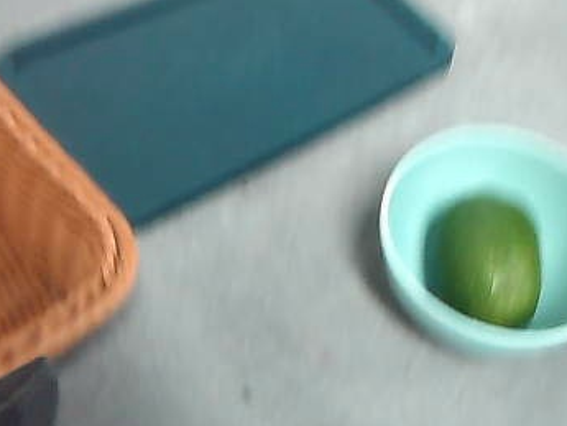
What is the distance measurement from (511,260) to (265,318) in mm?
127

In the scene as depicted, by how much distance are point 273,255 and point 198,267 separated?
0.041 metres

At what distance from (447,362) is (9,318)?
21.6cm

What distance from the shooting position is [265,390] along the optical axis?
36.2cm

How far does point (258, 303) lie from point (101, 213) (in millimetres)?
96

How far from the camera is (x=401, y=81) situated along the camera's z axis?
478 millimetres

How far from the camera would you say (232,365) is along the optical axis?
0.369 metres

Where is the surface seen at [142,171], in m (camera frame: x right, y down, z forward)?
(-0.080, -0.024, 0.430)

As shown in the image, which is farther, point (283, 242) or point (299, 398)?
point (283, 242)

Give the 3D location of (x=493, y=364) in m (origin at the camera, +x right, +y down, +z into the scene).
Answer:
(0.106, 0.077, 0.373)

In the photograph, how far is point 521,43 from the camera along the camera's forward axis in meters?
0.507

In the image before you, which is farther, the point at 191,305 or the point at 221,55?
the point at 221,55

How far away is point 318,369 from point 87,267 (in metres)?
0.120

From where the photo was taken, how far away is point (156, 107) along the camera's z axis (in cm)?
45.9

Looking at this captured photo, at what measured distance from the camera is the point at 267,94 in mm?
468

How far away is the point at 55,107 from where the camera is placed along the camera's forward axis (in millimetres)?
457

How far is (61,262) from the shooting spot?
14.52 inches

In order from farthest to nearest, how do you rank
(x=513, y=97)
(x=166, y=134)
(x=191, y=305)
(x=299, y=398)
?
(x=513, y=97), (x=166, y=134), (x=191, y=305), (x=299, y=398)

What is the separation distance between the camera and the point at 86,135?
17.48 inches

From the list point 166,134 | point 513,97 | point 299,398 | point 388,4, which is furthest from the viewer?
point 388,4

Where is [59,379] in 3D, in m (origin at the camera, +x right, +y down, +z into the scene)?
(-0.105, 0.079, 0.366)

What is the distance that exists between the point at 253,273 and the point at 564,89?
24.6 cm

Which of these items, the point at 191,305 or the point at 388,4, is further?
the point at 388,4
